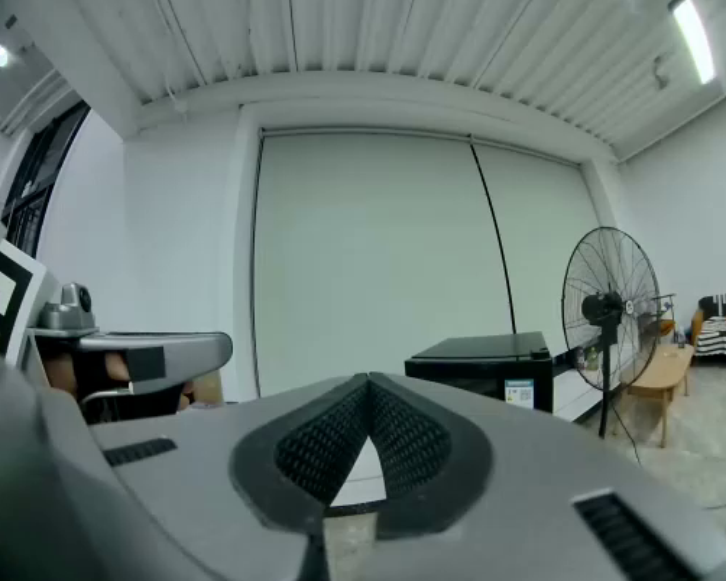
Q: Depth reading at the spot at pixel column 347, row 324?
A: Approx. 1.30 meters
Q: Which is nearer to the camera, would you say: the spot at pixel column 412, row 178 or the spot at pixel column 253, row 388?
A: The spot at pixel column 253, row 388
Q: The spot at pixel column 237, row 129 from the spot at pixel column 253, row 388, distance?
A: Approx. 1.68 meters
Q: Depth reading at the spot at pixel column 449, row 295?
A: Approx. 1.38 meters
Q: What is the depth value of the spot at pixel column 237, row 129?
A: Approx. 1.16 meters
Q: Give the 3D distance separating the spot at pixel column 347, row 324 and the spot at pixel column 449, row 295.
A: Approx. 0.68 meters
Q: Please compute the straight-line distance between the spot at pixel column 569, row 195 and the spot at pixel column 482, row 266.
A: Approx. 1.60 meters
